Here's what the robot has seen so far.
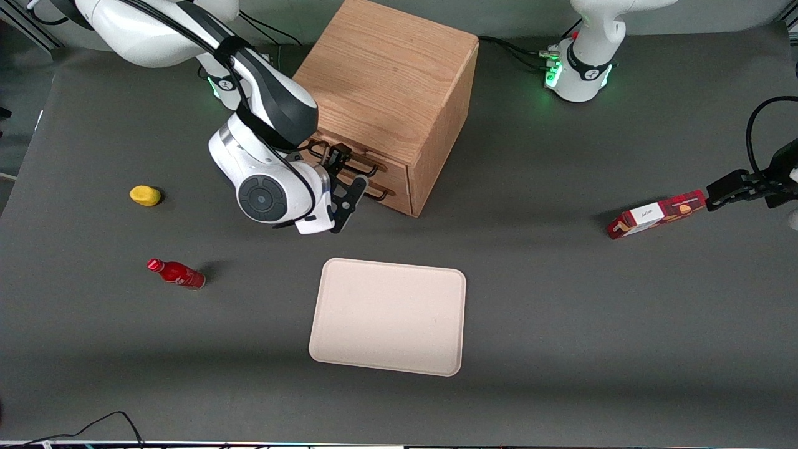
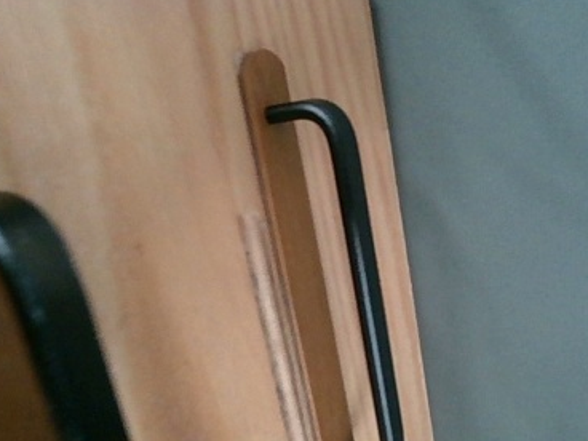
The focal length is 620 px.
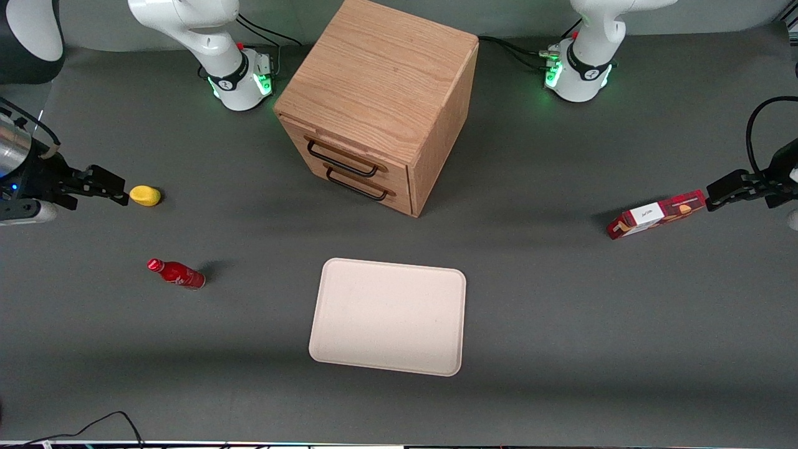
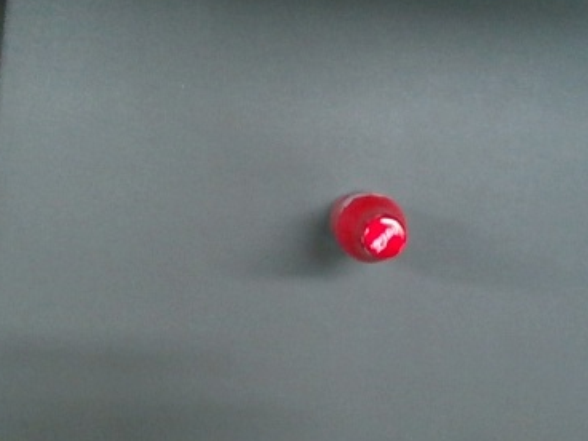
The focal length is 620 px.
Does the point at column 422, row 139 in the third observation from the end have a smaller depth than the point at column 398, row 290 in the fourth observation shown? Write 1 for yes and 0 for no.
1
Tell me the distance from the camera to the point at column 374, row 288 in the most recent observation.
57.8 centimeters.
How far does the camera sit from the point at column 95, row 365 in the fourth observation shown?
58.2 centimeters.
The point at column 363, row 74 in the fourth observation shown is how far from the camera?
56.9 centimeters.
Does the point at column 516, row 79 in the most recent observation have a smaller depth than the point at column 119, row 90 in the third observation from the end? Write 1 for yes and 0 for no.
0
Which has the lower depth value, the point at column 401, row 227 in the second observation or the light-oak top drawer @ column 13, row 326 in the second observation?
The light-oak top drawer @ column 13, row 326 in the second observation.
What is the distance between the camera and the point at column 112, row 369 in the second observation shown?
17.7 centimeters.
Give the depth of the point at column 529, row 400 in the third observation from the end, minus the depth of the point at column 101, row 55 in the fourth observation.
-19.9 centimeters.
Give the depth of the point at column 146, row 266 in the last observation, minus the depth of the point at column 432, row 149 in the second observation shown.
21.5 centimeters.
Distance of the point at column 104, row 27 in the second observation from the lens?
18.9 centimeters.
